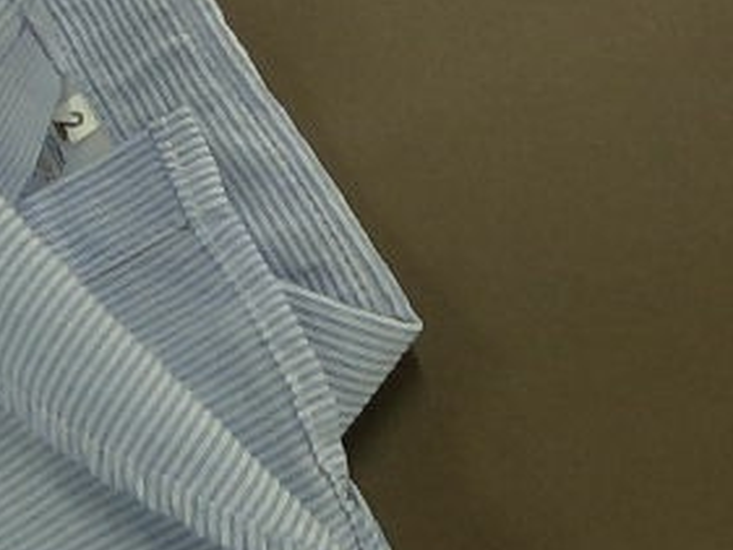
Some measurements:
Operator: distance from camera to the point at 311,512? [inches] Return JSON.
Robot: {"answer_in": 9.4}
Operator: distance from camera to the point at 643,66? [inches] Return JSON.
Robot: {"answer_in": 10.2}
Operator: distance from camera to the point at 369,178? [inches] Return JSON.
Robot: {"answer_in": 10.3}
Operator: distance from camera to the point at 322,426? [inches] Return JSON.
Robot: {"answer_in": 9.6}
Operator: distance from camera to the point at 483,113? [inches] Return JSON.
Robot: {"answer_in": 10.3}
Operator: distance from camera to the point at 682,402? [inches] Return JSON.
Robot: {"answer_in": 9.9}
